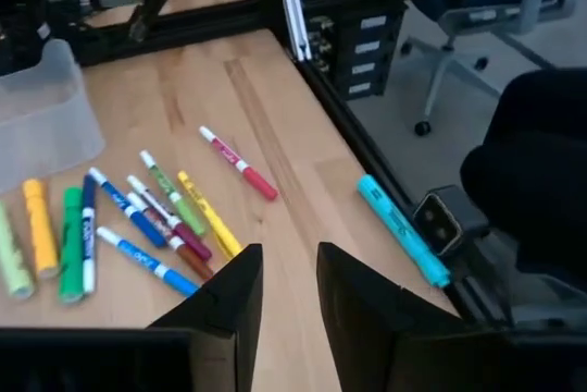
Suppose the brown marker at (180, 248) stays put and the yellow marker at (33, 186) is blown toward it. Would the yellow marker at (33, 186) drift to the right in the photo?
Yes

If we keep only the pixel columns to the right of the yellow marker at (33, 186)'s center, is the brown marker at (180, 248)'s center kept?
Yes

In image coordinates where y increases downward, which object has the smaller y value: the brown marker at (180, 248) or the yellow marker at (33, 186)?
The yellow marker

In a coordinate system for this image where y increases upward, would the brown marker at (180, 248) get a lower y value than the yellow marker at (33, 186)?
Yes

